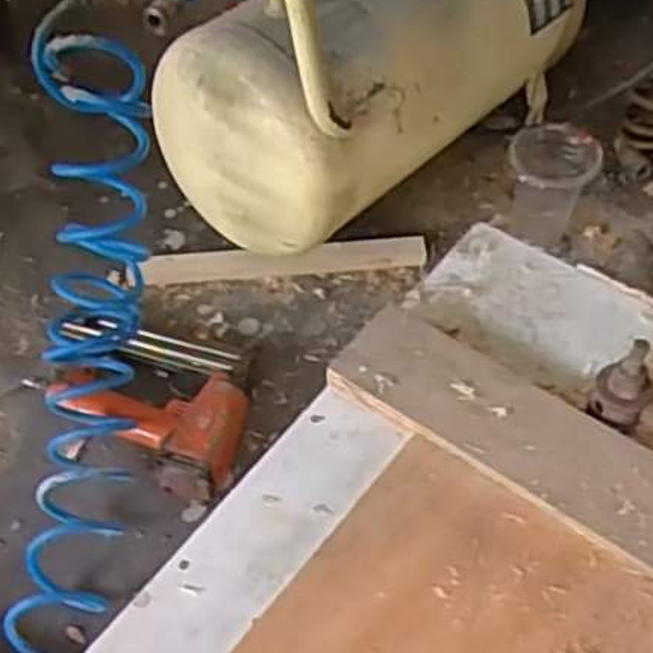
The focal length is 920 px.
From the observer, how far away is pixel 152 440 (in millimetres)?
805

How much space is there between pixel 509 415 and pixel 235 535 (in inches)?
7.60

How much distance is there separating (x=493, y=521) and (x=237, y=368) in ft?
1.211

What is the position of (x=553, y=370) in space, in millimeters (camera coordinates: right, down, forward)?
(156, 31, 644)

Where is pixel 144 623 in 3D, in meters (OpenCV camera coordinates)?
(-0.109, 0.179, 0.541)

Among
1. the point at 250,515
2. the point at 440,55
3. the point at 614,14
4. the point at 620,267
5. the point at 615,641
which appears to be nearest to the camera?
the point at 615,641

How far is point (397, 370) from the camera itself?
62.5 centimetres

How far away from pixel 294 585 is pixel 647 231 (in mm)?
648

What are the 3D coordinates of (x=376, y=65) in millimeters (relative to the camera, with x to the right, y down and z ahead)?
(43, -229, 827)

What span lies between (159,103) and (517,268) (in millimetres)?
392

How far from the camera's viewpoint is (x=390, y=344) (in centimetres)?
63.8

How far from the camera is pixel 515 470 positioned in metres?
0.582

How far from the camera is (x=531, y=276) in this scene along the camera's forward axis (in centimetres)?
69.4

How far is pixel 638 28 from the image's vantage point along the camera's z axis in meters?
1.173

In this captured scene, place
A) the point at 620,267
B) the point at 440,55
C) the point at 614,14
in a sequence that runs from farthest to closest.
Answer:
1. the point at 614,14
2. the point at 620,267
3. the point at 440,55

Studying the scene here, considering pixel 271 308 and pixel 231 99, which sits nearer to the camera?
pixel 231 99

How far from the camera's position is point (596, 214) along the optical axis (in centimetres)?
103.5

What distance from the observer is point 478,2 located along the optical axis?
0.911m

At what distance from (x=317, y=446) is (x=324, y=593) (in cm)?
10.4

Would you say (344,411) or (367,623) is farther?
(344,411)

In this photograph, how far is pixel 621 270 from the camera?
0.988 metres

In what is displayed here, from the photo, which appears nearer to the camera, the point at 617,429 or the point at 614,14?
the point at 617,429

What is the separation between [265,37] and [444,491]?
1.411 feet
